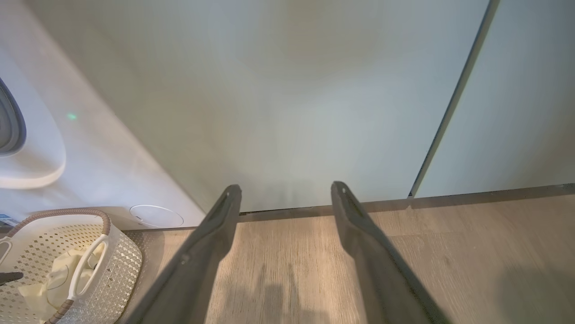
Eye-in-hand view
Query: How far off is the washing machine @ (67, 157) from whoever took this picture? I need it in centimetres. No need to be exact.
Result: around 33 centimetres
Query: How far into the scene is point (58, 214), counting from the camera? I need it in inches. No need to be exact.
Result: around 18 inches
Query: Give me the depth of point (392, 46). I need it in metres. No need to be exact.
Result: around 0.21 metres
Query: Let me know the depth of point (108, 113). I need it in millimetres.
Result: around 267 millimetres
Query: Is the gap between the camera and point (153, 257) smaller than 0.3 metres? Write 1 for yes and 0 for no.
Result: 0
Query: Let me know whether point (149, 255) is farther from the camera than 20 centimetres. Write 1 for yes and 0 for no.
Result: 1
